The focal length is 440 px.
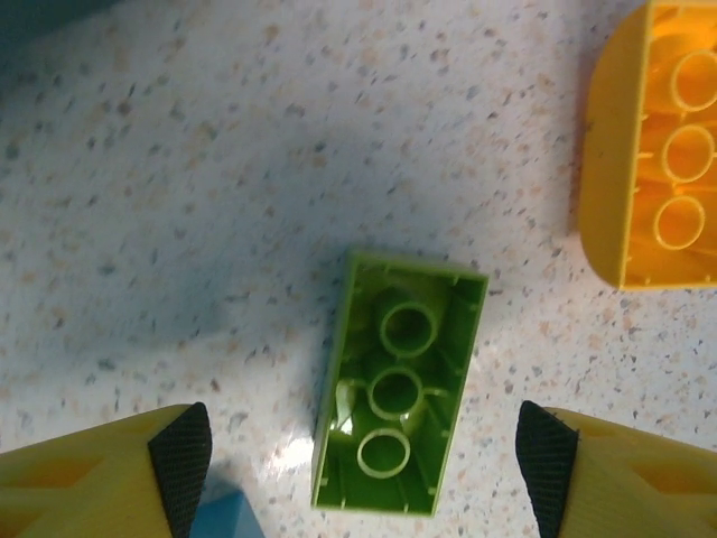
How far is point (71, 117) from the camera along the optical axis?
10.5 centimetres

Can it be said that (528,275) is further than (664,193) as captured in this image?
Yes

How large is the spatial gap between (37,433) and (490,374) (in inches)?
5.07

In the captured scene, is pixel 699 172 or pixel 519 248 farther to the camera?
pixel 519 248

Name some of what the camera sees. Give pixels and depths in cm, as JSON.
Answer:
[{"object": "speckled beige worktop", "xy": [167, 203], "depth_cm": 11.1}, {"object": "upturned orange-yellow brick", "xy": [655, 145], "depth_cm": 10.1}, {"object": "lime green plastic brick", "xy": [398, 432], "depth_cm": 10.6}]

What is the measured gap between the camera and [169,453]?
0.075 m

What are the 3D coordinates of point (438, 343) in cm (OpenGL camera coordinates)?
(2.1, -2.0, -11.6)

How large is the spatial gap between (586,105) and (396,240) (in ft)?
0.206

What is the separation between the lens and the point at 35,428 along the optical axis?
0.390 feet

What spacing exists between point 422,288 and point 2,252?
0.355 feet

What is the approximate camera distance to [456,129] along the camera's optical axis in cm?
11.5

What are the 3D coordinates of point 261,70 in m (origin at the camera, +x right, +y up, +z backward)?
(-0.024, 0.049, -0.108)

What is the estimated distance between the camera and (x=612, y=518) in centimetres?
6.0

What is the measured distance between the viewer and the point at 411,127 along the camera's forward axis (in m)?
0.114

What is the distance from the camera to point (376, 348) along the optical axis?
113mm

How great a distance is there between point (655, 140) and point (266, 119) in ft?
0.308

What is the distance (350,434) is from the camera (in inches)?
4.87
